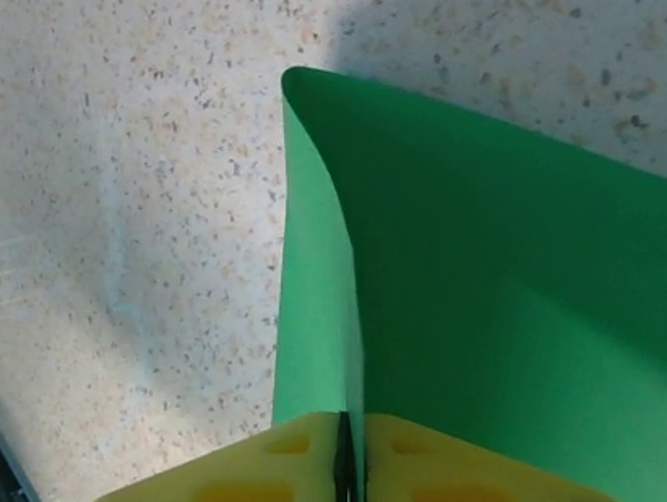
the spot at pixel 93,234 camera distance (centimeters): 27.5
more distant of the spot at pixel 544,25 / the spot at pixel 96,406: spot at pixel 96,406
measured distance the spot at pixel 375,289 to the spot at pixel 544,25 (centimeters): 6.2
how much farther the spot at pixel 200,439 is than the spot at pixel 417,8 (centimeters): 11.4
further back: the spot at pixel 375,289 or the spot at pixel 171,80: spot at pixel 171,80
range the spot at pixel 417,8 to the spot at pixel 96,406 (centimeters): 26.9
